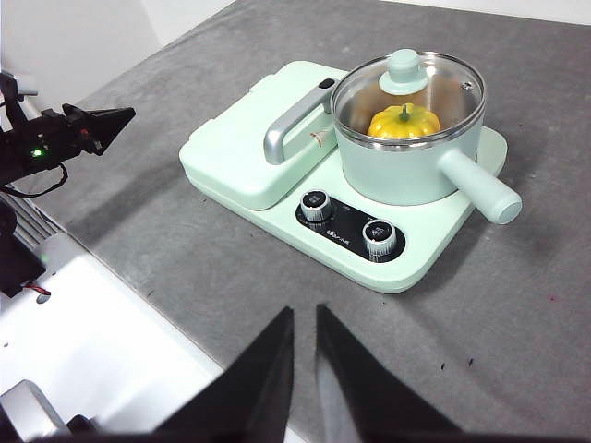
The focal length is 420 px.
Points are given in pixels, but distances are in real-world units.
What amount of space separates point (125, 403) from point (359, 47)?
2.325 ft

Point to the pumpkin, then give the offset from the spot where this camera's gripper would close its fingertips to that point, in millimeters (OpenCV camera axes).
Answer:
(404, 121), offset (115, -142, 351)

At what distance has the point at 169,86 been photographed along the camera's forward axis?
2.803 ft

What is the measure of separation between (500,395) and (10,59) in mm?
1569

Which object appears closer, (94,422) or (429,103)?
(94,422)

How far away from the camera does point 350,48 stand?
813 mm

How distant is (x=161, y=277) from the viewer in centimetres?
53.1

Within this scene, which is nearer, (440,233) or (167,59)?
(440,233)

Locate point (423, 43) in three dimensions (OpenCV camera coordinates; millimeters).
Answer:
(221, -325, 770)

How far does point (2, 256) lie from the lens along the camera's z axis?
515 mm

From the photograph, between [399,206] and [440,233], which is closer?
[440,233]

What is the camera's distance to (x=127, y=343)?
47.5 cm

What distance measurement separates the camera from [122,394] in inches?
17.14

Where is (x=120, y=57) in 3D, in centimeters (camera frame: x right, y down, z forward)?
(-67.3, -60.0, 154.3)

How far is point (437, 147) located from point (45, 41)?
1.441m

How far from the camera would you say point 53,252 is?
59.7 cm

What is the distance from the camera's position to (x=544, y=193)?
499 mm

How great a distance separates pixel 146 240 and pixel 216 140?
171mm
